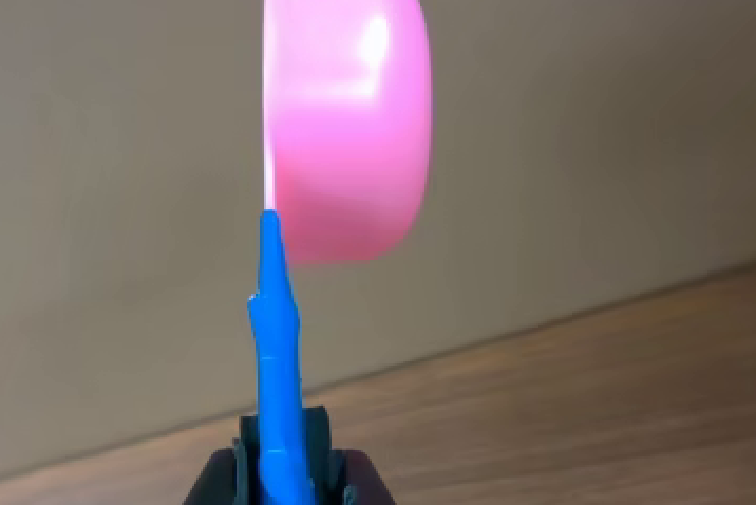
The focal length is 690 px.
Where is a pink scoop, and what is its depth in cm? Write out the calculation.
Pixel: (347, 41)
Edges: (262, 103), (429, 103)
Size in the image = 429 - 262 = 167 px
Actual size: about 3.4 cm
Distance from the camera = focal length * actual size / size in the image = 690 * 3.4 / 167 = 14.0 cm
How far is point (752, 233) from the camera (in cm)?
53.4
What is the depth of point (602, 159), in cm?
46.8
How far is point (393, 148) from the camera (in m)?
0.136
